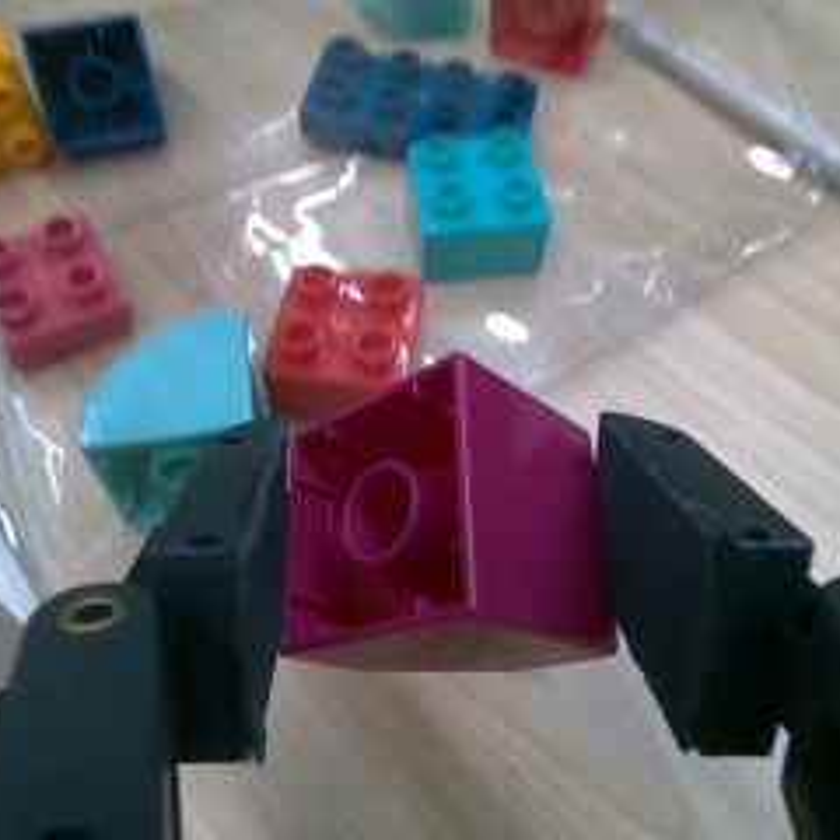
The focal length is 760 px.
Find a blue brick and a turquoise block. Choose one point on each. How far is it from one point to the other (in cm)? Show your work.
Blue brick: pixel (85, 57), depth ≈ 20.5 cm
Turquoise block: pixel (173, 393), depth ≈ 14.1 cm
Difference in the image plane ≈ 10.2 cm
Depth difference = 20.5 − 14.1 = 6.4 cm
Total distance = √(difference in the image plane² + depth difference²) = √(10.2² + 6.4²) = 12.0 cm
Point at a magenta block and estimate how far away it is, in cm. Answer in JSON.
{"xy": [495, 519], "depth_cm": 8.7}
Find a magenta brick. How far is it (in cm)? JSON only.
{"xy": [54, 292], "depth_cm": 17.9}
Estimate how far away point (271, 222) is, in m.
0.208
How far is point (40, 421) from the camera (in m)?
0.177
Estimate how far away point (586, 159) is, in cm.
22.1
